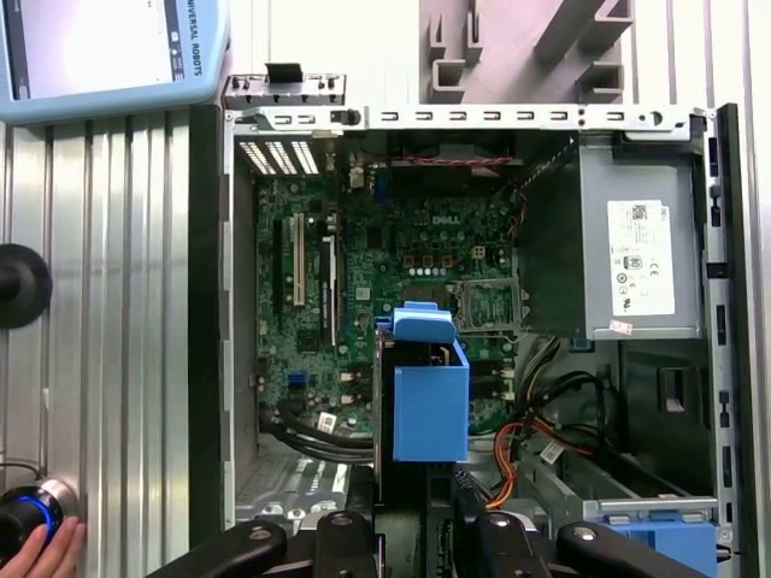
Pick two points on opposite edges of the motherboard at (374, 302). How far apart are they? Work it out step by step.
Actual size ≈ 24.4 cm
Edge pixels: (258, 302), (517, 302)
Size in the image = 517 - 258 = 259 px
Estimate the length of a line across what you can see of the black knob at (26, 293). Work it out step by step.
Actual size ≈ 7.6 cm
Edge pixels: (26, 247), (26, 324)
Size in the image = 324 - 247 = 77 px
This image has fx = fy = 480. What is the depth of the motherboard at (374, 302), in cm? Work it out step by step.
Distance = focal length · actual size / size in the image = 480 · 24.4 / 259 = 45.2 cm
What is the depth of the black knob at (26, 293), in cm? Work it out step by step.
Distance = focal length · actual size / size in the image = 480 · 7.6 / 77 = 47.4 cm
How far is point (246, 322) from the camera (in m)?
0.42
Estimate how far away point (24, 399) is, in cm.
46.1
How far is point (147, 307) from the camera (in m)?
0.47
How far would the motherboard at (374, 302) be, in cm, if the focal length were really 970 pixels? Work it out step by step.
Distance = focal length · actual size / size in the image = 970 · 24.4 / 259 = 91.4 cm
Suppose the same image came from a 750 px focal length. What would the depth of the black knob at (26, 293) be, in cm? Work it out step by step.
Distance = focal length · actual size / size in the image = 750 · 7.6 / 77 = 74.0 cm
